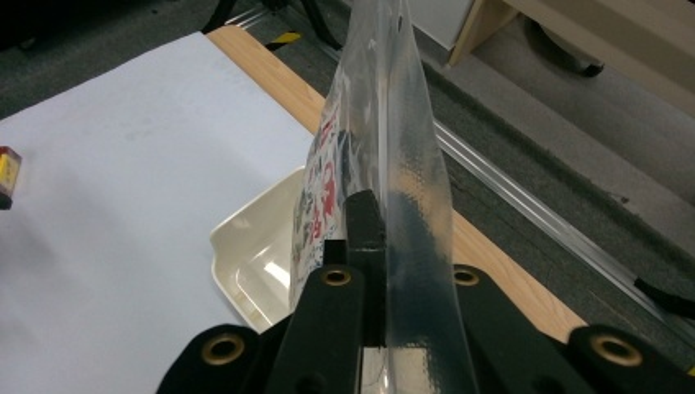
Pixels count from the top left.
Question: Out of pixel 45,156 and pixel 636,81, which one is the farther away?
Answer: pixel 636,81

Question: Of pixel 610,127 and pixel 672,355, which is a longer way from the camera?
Answer: pixel 610,127

Question: Need the closer of pixel 66,297 and pixel 618,125 to the camera.
Answer: pixel 66,297

Question: Pixel 672,355 from pixel 610,127, distance? Roughly is fine. Don't use digits.
Answer: eighty-four centimetres

Question: Let me know the depth of pixel 574,212. Roughly is fine. Don't use digits.
Answer: one hundred twenty centimetres

Question: I'd like to know the distance between pixel 574,212 and pixel 618,125. Roughly is fine. Don't use digits.
Answer: fifty-one centimetres

